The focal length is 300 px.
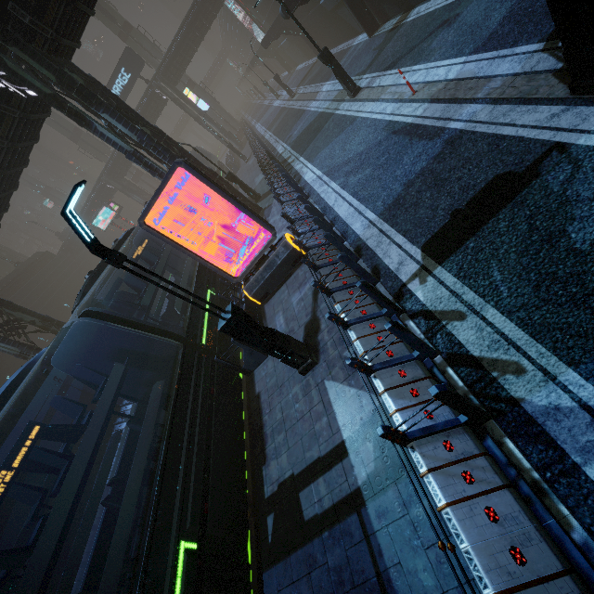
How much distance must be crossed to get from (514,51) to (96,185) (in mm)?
45427

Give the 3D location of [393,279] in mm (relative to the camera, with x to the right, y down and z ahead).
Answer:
(2139, -382, 6613)

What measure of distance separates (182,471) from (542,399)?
6246 mm

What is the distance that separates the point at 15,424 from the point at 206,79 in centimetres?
8623

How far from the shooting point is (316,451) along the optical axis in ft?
19.3

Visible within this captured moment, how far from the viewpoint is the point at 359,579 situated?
4215mm

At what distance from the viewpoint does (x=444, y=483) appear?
3.42 metres

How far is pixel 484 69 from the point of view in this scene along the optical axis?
309 inches

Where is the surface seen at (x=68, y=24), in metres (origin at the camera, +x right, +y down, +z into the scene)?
(-8.30, -9.89, 10.78)

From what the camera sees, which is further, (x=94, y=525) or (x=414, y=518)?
(x=94, y=525)

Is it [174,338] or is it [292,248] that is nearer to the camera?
[174,338]

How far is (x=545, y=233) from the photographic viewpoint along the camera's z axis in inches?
181

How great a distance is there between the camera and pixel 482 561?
2846mm

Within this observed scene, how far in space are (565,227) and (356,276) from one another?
12.5ft

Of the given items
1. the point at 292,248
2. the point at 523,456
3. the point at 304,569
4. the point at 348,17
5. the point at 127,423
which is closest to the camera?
the point at 523,456

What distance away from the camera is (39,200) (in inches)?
2867

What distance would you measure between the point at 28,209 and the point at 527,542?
10041 centimetres

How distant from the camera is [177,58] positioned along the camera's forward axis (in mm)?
33500

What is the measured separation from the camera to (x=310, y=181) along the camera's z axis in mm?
13812

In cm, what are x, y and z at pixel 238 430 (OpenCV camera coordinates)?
(-159, 359, 800)

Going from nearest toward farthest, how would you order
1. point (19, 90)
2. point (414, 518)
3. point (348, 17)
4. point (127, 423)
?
point (414, 518), point (127, 423), point (19, 90), point (348, 17)

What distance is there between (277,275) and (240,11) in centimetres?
4437

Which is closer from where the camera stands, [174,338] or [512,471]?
[512,471]
